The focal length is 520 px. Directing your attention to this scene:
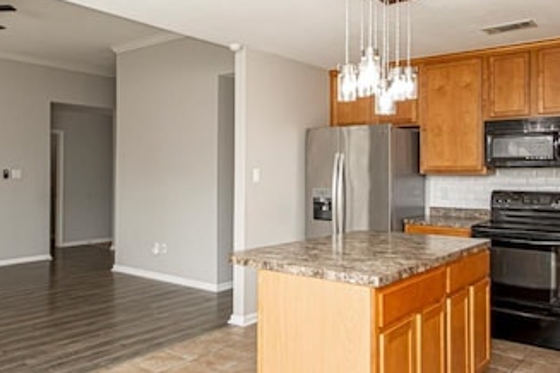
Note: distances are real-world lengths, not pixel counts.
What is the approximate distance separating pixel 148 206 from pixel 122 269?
0.92 meters

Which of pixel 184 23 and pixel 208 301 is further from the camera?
pixel 208 301

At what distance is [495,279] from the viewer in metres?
3.96

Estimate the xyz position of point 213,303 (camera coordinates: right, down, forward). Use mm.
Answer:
(-661, 1138, 5107)

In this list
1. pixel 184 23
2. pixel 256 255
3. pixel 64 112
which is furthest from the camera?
pixel 64 112

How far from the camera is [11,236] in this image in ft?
22.5

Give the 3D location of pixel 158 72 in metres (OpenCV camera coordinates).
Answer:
(-1.43, -1.34, 6.00)

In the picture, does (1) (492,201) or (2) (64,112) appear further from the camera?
(2) (64,112)

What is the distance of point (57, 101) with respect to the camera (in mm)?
7294

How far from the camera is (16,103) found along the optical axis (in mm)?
6816

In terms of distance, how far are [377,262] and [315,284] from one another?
287 mm

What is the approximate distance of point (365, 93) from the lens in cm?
241

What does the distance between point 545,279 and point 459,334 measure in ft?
4.28

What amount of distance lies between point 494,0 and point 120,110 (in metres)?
4.63

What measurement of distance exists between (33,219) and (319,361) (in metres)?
6.04

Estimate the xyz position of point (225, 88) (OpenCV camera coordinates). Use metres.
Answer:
(-0.60, -1.06, 5.53)

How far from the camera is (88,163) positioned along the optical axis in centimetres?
879

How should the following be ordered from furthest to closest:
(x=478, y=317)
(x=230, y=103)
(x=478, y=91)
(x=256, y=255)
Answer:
(x=230, y=103)
(x=478, y=91)
(x=478, y=317)
(x=256, y=255)

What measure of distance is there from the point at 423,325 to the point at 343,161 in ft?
7.88

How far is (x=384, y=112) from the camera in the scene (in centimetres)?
263

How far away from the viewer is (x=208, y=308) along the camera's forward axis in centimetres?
491

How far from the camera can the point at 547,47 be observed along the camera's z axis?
4.14 metres

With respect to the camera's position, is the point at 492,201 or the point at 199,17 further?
the point at 492,201
